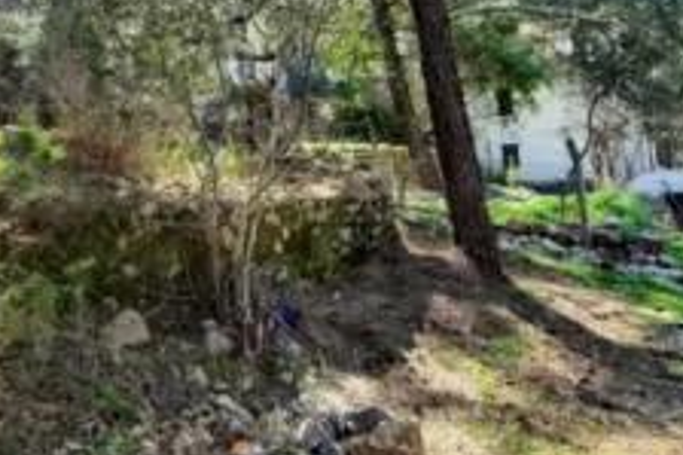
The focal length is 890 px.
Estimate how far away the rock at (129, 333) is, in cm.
303.0
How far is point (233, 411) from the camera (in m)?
2.748
